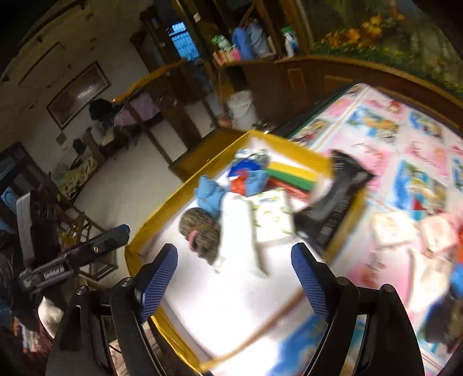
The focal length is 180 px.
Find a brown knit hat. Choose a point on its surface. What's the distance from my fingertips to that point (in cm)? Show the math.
Where the fingertips would meet: pixel (236, 249), depth ≈ 12.9 cm
Brown knit hat: pixel (200, 231), depth ≈ 23.1 cm
Ahead = object depth - fingertip depth = 23.1 - 12.9 = 10.2 cm
Right of the fingertips ≈ -4.5 cm
Down from the fingertips ≈ 0.5 cm
Distance = sqrt(ahead^2 + right^2 + down^2) = sqrt(10.2^2 + (-4.5)^2 + 0.5^2) = 11.2 cm
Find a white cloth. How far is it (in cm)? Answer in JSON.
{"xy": [238, 226], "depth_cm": 22.2}
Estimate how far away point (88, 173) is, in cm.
332.3
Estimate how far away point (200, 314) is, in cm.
19.9
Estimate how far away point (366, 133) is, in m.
0.292
